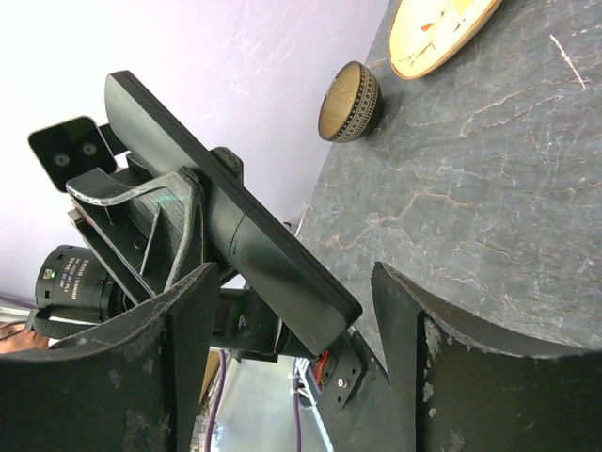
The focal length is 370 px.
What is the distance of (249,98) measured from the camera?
0.645m

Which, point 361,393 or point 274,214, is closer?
point 361,393

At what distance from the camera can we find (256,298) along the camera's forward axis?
41.2cm

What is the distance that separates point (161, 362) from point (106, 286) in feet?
0.692

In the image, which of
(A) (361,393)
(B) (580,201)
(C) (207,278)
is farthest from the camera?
(A) (361,393)

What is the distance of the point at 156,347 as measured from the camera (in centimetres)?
8.3

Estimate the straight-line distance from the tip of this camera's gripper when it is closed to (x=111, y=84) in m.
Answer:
0.116

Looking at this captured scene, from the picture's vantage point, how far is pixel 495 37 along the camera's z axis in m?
0.352

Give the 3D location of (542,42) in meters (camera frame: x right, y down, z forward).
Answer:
(0.201, -0.152, 0.302)

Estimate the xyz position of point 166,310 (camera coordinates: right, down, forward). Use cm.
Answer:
(-3.5, 2.2, 9.6)

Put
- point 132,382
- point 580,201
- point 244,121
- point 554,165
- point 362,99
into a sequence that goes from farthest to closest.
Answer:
1. point 244,121
2. point 362,99
3. point 554,165
4. point 580,201
5. point 132,382

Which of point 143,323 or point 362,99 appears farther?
point 362,99

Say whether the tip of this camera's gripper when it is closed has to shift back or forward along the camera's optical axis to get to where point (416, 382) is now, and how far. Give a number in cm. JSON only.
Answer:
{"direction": "back", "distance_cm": 5.4}

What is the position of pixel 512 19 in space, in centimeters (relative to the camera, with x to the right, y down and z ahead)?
(19.8, -19.2, 33.8)

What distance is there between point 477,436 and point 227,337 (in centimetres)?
35.8

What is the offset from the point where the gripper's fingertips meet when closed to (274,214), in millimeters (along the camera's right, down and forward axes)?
(-48, -43, 593)

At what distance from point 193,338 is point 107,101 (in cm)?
12.4

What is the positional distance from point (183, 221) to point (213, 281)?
3.3cm

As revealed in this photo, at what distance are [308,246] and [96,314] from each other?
1.280 feet

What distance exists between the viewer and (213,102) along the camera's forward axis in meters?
0.632

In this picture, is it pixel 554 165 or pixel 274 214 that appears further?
pixel 274 214

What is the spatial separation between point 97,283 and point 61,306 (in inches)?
1.22

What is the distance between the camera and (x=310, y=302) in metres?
0.134

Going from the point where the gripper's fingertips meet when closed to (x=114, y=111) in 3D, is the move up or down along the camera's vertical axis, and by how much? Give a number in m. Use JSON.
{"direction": "up", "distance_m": 0.072}

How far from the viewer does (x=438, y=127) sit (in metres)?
0.393

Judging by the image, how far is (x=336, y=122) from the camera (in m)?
0.499

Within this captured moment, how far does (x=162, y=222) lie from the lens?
0.174 meters
